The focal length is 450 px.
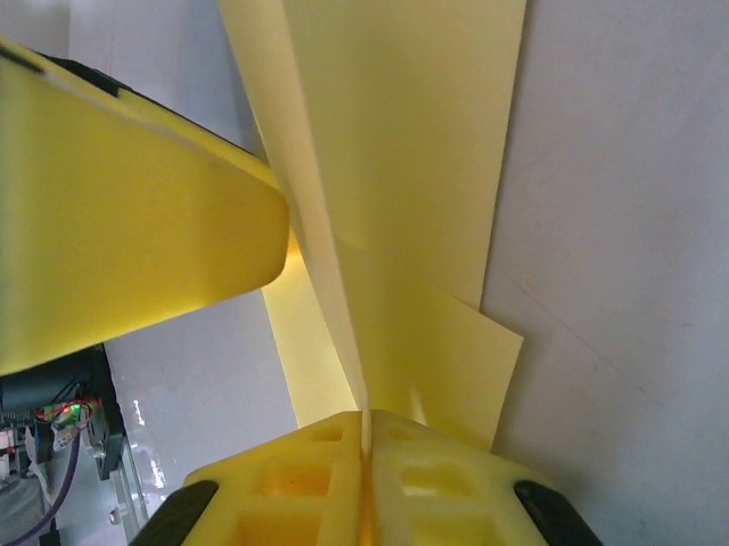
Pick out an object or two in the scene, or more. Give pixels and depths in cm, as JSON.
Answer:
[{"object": "paper plane", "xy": [399, 149], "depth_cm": 8.7}]

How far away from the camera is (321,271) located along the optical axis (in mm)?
111

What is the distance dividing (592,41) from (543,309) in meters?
0.040

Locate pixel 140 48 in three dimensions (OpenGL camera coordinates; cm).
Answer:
(-12.5, 12.7, -25.0)

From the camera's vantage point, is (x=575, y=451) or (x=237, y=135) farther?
(x=237, y=135)

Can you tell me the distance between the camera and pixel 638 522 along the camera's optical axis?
62 mm

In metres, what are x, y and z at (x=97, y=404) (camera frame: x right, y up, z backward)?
(-0.210, -0.104, -0.352)

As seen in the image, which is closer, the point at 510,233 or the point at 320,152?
the point at 510,233

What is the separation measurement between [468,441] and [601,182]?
0.051 meters

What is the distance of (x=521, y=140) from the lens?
7.4cm

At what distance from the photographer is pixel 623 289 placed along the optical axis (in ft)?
0.205

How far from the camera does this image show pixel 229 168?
6.7 centimetres

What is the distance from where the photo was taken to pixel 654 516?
0.199 ft

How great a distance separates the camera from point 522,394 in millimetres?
75

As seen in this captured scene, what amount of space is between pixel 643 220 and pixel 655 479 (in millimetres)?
35

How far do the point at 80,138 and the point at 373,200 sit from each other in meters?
0.055

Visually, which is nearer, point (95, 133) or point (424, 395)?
point (95, 133)

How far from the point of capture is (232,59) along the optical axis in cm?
15.6
